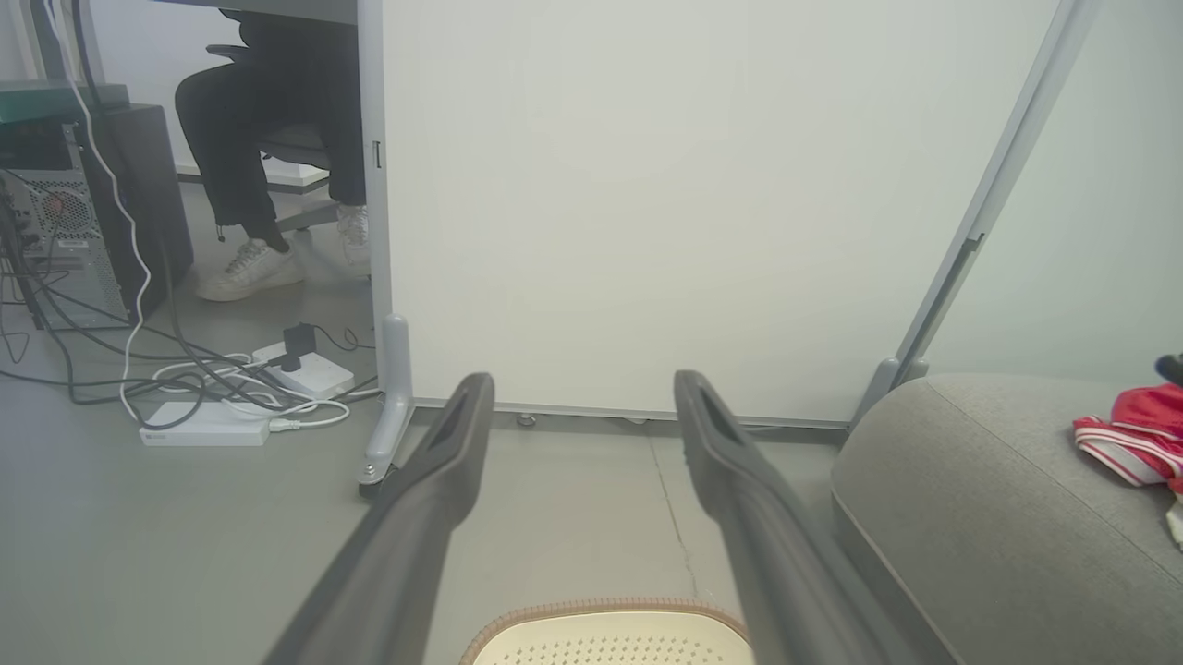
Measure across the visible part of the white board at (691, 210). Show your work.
Physical span ≈ 92.7 cm
Edge pixels: (389, 210), (963, 210)
Span in pixels = 963 - 389 = 574 px
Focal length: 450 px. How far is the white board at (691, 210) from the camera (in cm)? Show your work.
Distance = focal length * physical span / span in pixels = 450 * 92.7 / 574 = 72.7 cm
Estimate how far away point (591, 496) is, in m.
0.752
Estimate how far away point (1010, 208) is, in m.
0.756
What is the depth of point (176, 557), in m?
0.560
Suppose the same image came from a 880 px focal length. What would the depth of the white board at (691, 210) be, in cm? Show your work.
Distance = focal length * physical span / span in pixels = 880 * 92.7 / 574 = 142.1 cm
